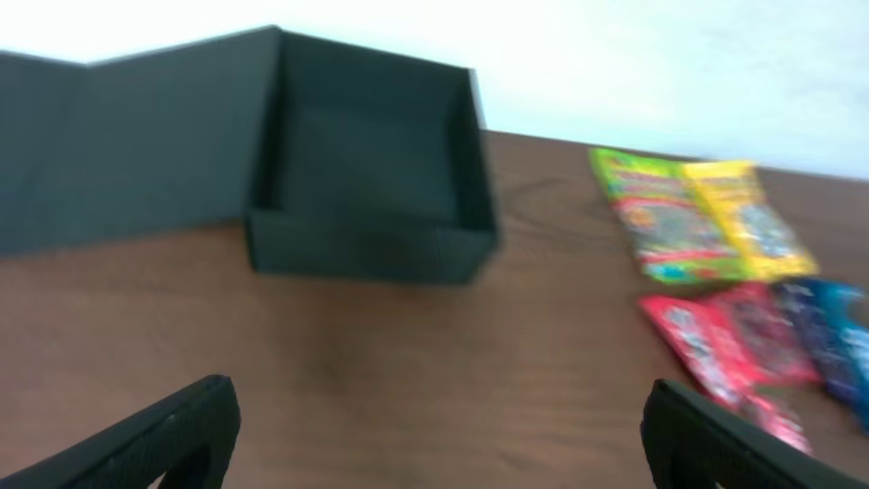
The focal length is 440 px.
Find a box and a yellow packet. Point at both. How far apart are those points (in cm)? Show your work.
Box: pixel (372, 192), depth ≈ 41.5 cm
Yellow packet: pixel (723, 181), depth ≈ 56.5 cm
Gap in the image plane ≈ 43.0 cm
Depth gap = 56.5 − 41.5 = 15.0 cm
Distance = √(gap in the image plane² + depth gap²) = √(43.0² + 15.0²) = 45.5 cm
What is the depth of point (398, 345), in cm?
35.0
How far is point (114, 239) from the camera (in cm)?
32.7
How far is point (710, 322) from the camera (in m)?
0.422
